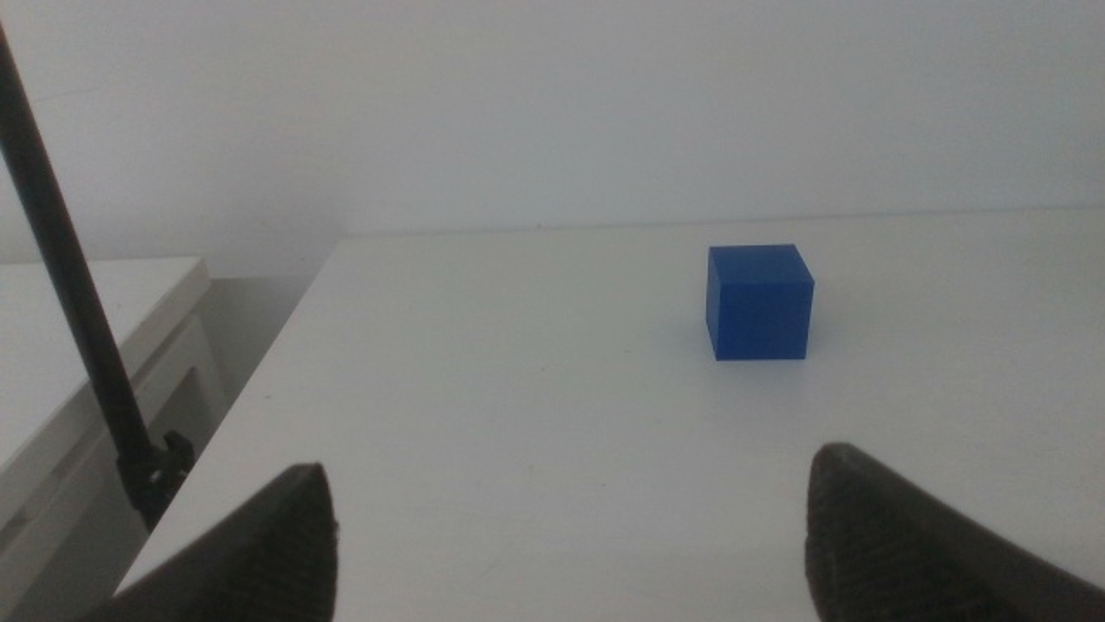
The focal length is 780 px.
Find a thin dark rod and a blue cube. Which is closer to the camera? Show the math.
Thin dark rod: at (21, 140), depth ≈ 38.8 cm
Blue cube: at (762, 282), depth ≈ 43.6 cm
Comparison: 38.8 < 43.6
Closer: thin dark rod
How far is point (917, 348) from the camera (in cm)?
46.0
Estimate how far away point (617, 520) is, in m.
0.350
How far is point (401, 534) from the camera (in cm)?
35.1
